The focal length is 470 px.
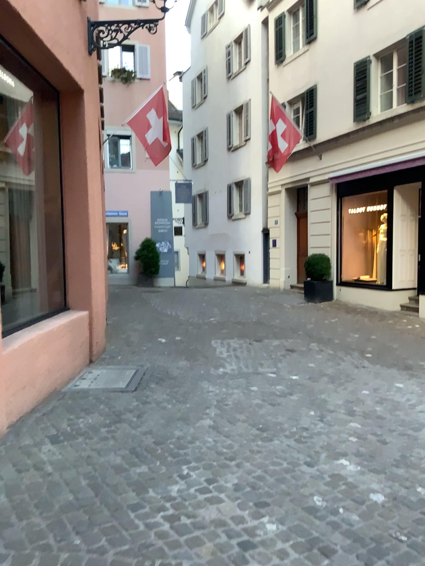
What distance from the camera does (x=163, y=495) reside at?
257 centimetres

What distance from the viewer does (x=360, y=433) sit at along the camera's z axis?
371 centimetres

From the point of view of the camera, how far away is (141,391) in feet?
14.7

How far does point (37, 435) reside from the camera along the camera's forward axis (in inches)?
131

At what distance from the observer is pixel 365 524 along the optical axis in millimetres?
2393

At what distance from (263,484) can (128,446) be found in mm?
970

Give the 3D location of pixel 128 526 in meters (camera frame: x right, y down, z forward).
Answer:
(-0.40, 1.19, 2.25)

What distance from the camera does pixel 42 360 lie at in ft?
13.6

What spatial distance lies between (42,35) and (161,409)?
3.50 m

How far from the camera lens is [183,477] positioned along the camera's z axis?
9.13ft

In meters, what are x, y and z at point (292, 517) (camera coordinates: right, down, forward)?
(0.41, 1.23, 2.42)

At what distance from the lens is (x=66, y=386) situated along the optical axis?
4.59m

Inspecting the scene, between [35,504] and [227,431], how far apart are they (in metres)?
1.53

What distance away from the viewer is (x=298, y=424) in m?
3.79

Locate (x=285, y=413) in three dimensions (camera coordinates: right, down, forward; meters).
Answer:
(0.63, 1.17, 4.03)
